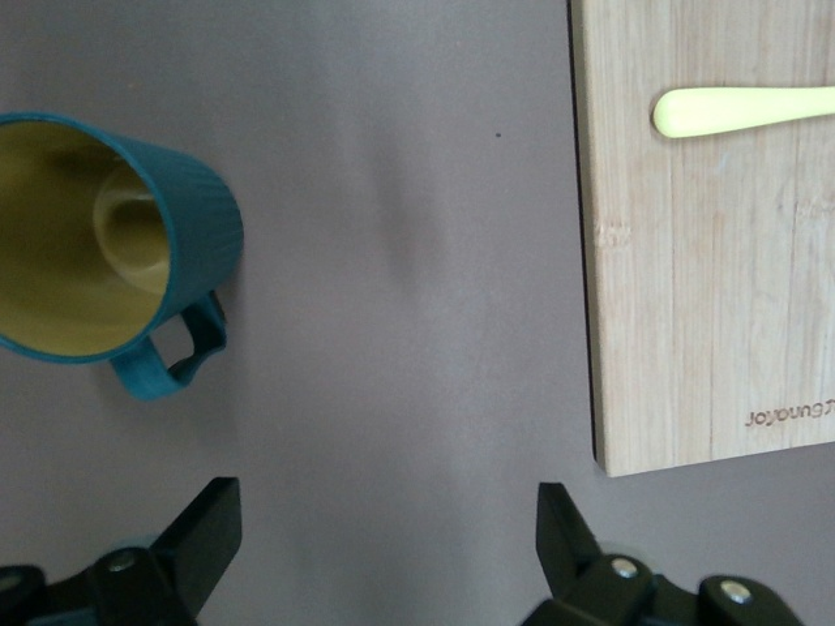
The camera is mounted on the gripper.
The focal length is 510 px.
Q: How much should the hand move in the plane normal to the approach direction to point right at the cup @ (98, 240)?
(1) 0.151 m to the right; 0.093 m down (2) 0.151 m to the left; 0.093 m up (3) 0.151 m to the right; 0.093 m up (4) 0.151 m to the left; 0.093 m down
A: 2
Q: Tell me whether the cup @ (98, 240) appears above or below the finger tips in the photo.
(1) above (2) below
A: 1
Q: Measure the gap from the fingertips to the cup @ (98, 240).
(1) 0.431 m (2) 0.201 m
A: 2
